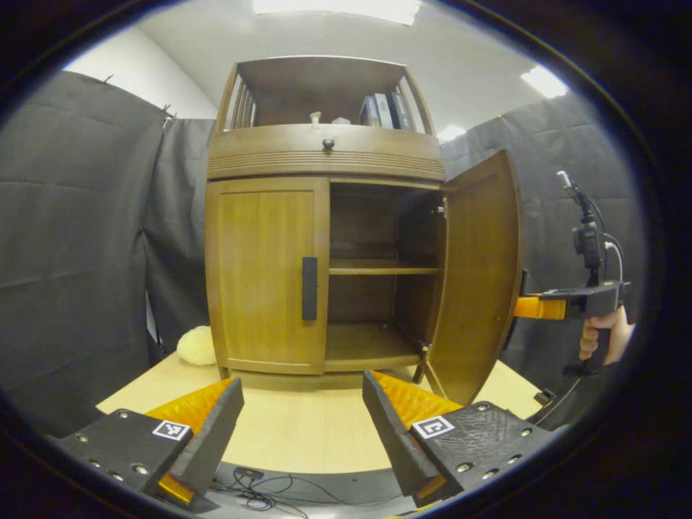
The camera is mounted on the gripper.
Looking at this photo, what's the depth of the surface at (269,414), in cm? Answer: Maybe 38.8 centimeters.
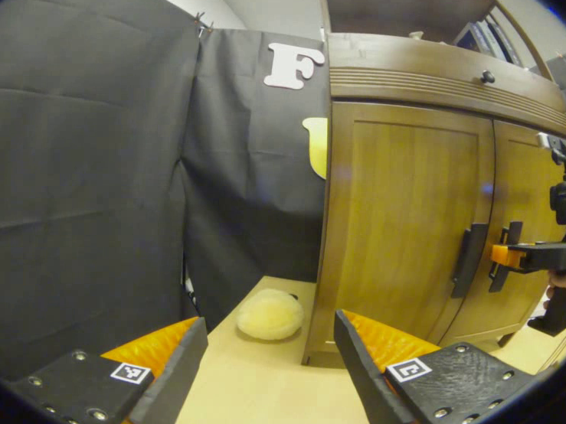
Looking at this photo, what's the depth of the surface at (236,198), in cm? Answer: Maybe 100.0 centimeters.
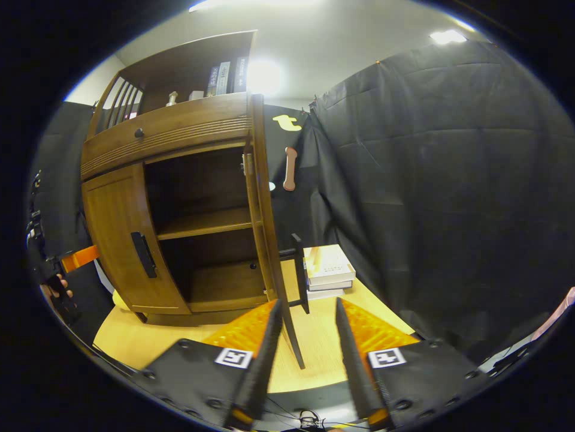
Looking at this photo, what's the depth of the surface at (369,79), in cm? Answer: Maybe 77.6 centimeters.
